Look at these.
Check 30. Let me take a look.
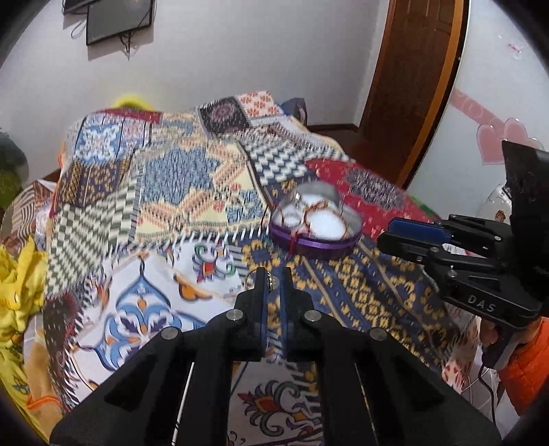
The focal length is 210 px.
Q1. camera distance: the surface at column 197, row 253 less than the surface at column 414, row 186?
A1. Yes

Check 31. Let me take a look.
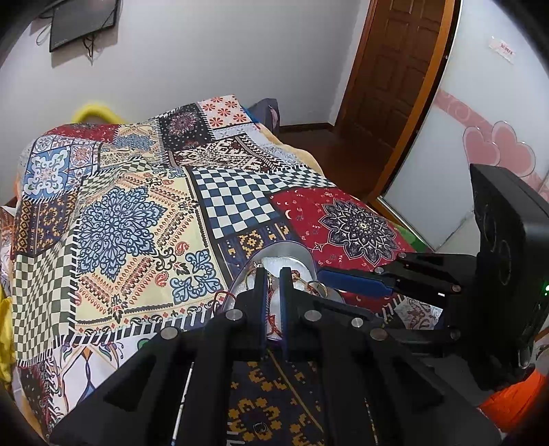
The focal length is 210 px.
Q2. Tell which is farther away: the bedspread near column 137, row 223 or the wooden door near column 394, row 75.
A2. The wooden door

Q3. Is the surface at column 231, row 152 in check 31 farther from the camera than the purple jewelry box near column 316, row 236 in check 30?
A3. Yes

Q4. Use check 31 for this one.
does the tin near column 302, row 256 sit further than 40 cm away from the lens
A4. No

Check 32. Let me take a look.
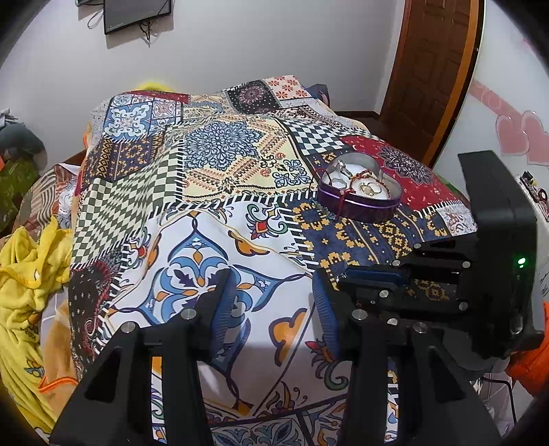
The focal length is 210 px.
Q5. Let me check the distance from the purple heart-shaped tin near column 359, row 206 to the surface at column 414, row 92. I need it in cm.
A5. Approx. 196.5 cm

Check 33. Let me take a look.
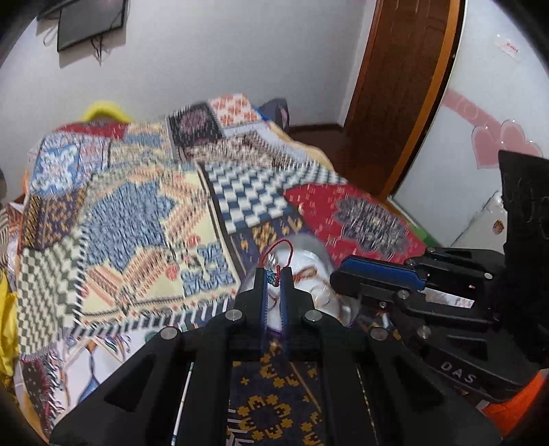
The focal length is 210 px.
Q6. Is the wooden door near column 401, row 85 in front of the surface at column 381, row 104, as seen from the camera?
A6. Yes

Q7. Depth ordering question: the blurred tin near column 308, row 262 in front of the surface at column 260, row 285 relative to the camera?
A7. No

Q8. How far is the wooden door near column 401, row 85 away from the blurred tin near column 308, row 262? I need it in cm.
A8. Approx. 182.8 cm

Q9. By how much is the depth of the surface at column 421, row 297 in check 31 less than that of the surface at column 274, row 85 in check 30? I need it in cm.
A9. 121.1 cm

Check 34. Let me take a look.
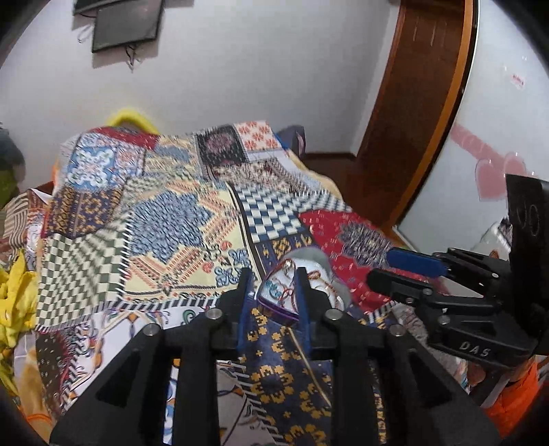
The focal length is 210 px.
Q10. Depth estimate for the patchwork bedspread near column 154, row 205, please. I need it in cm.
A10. Approx. 28.7 cm

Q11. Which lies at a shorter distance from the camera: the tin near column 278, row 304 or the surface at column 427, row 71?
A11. The tin near column 278, row 304

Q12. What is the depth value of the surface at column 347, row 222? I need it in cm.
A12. Approx. 35.5 cm

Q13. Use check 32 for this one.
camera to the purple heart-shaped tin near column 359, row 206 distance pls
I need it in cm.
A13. Approx. 21.1 cm

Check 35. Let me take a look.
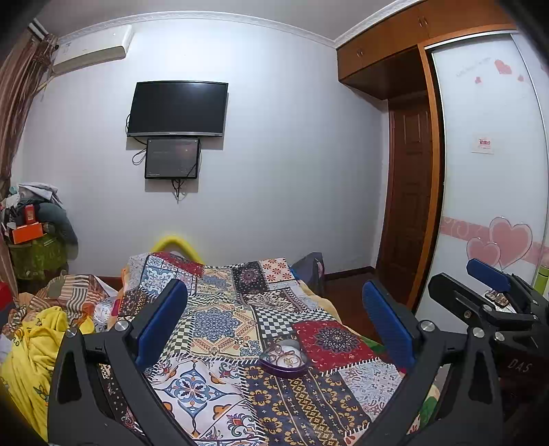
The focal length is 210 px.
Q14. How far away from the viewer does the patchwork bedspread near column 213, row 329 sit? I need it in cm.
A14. Approx. 46.6 cm

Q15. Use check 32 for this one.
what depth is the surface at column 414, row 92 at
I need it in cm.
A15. Approx. 131.6 cm

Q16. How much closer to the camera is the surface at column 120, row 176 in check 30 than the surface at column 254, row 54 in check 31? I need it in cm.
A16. 74.1 cm

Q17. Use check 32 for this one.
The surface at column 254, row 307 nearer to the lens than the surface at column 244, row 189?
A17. Yes

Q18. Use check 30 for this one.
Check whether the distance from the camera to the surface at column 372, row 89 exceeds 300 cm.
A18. No

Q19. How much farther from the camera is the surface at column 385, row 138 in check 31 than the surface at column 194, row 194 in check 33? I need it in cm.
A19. 129.8 cm

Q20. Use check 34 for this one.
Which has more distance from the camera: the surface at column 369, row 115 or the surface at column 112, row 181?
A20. The surface at column 369, row 115

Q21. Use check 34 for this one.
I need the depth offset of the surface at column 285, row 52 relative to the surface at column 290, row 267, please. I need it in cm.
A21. Approx. 85.6 cm

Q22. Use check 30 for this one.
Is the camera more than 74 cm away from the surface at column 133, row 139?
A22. No

